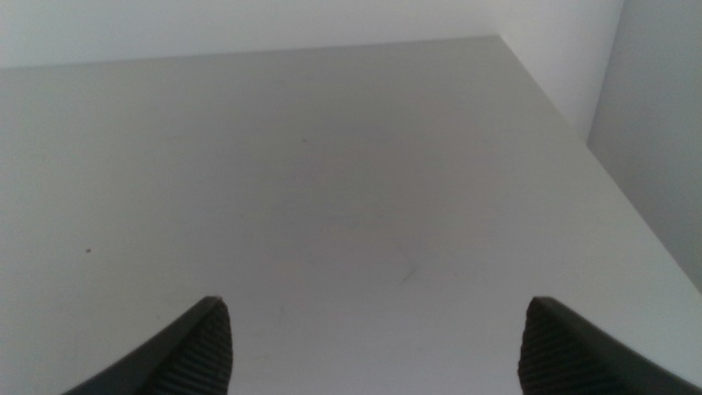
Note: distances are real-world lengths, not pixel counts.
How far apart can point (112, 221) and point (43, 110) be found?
0.248 metres

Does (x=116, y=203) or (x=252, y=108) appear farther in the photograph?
(x=252, y=108)

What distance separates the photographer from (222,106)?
513 millimetres

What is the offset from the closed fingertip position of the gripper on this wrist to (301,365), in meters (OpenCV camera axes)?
(-0.029, 0.052, 0.134)

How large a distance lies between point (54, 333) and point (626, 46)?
66.2cm

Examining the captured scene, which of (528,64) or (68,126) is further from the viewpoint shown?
(528,64)

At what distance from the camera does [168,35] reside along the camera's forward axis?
1.915ft

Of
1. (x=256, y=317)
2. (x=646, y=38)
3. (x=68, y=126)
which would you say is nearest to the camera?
(x=256, y=317)

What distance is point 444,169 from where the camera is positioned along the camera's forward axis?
39.7 centimetres

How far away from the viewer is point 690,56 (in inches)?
19.83

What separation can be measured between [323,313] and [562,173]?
0.224 meters

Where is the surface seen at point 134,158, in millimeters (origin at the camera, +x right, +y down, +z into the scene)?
(-183, -36, 435)

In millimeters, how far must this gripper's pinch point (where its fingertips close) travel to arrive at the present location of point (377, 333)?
154

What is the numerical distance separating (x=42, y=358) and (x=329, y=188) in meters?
0.213

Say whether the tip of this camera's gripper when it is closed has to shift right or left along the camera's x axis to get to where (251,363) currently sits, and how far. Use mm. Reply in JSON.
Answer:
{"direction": "left", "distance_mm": 55}

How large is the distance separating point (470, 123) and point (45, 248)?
0.356 metres

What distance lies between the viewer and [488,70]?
0.555 m

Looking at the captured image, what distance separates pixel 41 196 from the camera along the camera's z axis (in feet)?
1.290

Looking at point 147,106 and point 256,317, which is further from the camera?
point 147,106

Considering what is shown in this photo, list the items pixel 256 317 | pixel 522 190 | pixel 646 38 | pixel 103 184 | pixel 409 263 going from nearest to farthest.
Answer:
1. pixel 256 317
2. pixel 409 263
3. pixel 522 190
4. pixel 103 184
5. pixel 646 38

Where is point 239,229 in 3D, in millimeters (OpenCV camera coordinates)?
(-73, 21, 347)

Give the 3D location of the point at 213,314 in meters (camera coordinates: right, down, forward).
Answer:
(-0.028, 0.024, 0.105)

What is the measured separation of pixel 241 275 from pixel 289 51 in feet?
1.284

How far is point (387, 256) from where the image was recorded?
1.041ft

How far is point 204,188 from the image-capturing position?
1.287ft

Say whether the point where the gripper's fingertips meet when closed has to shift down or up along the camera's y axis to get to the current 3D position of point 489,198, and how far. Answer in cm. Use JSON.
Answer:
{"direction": "up", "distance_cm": 3.4}

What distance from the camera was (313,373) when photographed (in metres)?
0.249
